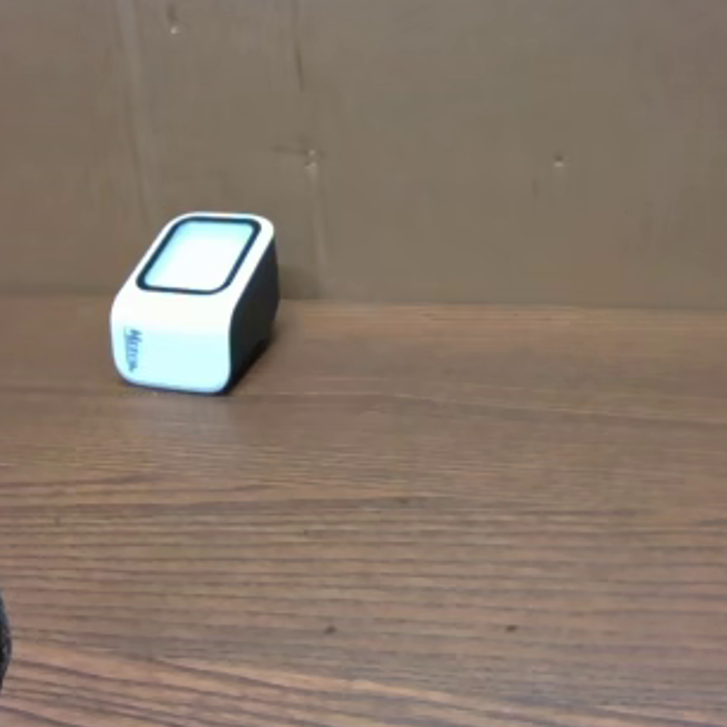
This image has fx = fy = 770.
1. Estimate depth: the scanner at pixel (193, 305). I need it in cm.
50.7 centimetres.
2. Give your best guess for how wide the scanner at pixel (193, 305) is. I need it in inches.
4.7 inches.
